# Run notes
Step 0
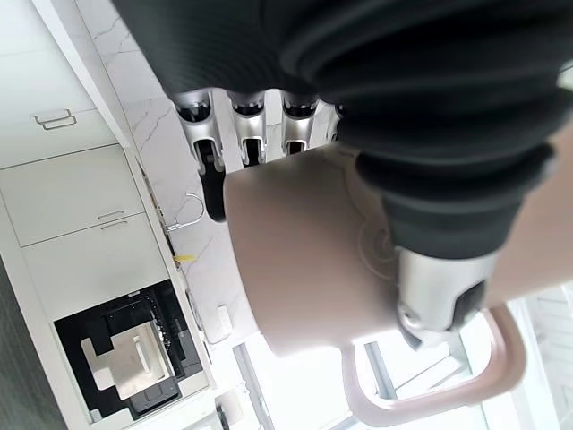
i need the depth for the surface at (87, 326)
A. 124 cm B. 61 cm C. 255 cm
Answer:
A
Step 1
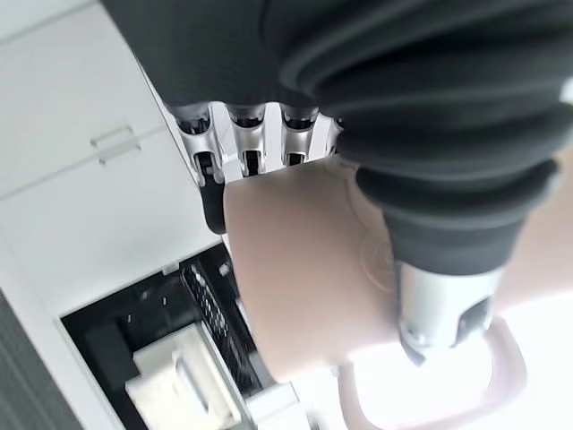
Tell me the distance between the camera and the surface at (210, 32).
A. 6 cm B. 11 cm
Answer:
A
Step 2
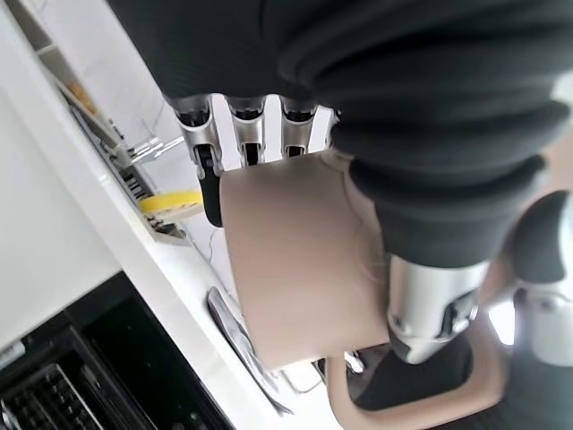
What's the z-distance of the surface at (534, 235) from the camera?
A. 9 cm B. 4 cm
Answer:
A
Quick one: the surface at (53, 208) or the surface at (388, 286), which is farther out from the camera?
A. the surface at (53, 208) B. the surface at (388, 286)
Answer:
A
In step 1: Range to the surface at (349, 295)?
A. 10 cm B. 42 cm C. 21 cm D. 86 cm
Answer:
A
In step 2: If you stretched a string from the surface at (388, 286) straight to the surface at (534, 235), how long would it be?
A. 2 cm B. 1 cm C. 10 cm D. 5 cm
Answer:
D
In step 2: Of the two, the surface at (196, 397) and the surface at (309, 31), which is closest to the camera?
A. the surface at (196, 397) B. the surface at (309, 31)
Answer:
B
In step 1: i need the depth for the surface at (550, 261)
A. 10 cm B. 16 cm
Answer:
A
